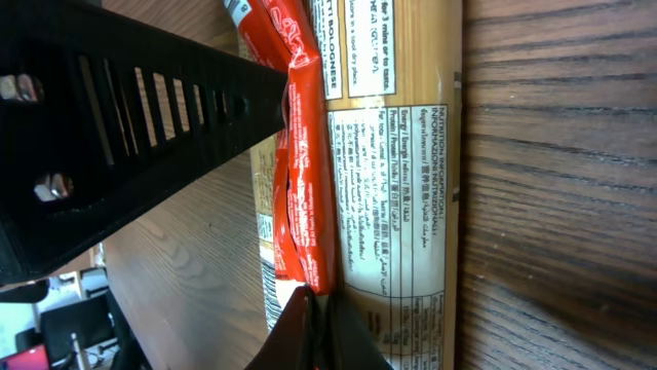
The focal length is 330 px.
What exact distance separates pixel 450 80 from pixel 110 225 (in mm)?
91

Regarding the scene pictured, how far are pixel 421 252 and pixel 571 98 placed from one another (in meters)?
0.050

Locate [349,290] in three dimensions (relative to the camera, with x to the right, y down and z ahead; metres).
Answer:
(0.007, 0.029, 0.091)

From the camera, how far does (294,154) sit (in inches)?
3.56

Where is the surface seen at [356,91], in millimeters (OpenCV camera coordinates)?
(8, -22, 82)

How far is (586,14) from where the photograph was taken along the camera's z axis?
2.83 inches

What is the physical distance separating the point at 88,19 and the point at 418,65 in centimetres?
7.3

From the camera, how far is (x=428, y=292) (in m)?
0.087

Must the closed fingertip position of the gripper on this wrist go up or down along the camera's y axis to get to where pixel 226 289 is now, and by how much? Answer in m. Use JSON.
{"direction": "down", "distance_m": 0.041}

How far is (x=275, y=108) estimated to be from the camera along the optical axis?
0.102m

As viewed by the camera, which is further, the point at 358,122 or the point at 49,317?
the point at 49,317

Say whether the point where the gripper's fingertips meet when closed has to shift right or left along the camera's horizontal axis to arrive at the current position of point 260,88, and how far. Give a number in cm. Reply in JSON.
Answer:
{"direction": "left", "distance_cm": 1.9}

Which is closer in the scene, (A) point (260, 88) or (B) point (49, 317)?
(A) point (260, 88)

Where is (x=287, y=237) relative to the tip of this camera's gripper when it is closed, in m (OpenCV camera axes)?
(-0.011, -0.019, 0.006)

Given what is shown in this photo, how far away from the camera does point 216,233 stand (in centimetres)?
23.8

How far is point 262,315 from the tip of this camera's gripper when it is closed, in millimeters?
125

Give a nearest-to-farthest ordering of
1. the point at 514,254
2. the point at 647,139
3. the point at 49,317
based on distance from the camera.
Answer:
the point at 647,139 < the point at 514,254 < the point at 49,317

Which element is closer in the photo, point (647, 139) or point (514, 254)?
point (647, 139)

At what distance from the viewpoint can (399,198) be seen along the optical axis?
8.3cm

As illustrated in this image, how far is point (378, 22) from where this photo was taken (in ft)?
0.251

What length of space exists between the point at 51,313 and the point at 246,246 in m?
3.789

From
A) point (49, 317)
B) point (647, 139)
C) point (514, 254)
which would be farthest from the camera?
point (49, 317)

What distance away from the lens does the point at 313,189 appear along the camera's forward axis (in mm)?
88

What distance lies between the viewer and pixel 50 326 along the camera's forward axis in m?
2.890

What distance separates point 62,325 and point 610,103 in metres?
3.951

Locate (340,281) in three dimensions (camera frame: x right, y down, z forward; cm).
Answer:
(0.4, 2.7, 9.3)

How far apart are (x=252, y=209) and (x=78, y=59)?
127mm
